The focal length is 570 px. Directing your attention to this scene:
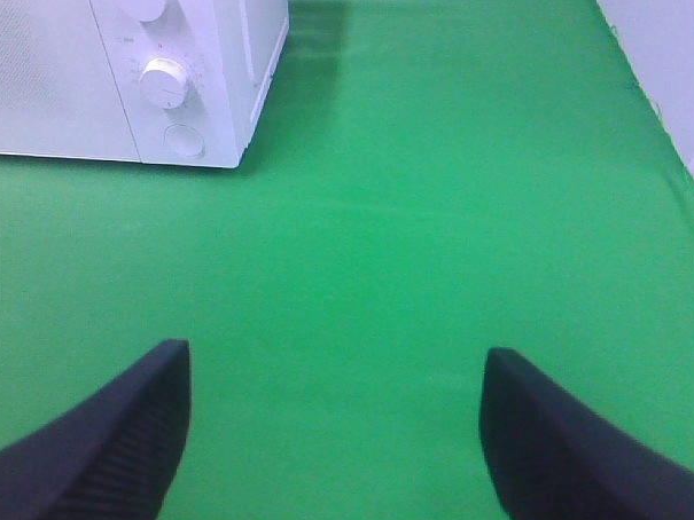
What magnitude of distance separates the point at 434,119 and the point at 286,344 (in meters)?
0.310

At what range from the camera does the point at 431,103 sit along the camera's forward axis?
62.1cm

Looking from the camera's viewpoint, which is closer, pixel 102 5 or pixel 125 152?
pixel 102 5

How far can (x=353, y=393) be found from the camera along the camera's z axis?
15.30 inches

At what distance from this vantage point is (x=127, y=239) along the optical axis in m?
0.482

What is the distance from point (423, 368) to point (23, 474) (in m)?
0.347

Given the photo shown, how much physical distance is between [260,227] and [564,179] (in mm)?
285

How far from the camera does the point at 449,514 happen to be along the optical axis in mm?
339

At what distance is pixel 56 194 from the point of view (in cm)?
51.9

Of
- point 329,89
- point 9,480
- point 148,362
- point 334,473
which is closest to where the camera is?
point 9,480

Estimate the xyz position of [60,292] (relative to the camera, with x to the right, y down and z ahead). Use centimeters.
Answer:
(-22.0, 2.5, 44.4)

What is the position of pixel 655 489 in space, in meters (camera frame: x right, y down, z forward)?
(0.038, 0.028, 0.073)

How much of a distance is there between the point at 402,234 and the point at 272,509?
9.44 inches

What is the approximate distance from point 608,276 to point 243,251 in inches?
11.52

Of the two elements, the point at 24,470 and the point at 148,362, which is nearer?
the point at 24,470

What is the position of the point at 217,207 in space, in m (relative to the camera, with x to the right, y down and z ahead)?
(-0.115, -0.047, 0.508)

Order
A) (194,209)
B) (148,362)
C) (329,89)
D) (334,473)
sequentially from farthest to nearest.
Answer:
1. (329,89)
2. (194,209)
3. (334,473)
4. (148,362)

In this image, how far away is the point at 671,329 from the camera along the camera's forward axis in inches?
16.74

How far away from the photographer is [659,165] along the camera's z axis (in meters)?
0.552

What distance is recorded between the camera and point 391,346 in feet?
1.355

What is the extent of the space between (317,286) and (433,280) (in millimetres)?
92

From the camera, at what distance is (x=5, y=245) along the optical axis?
476 millimetres
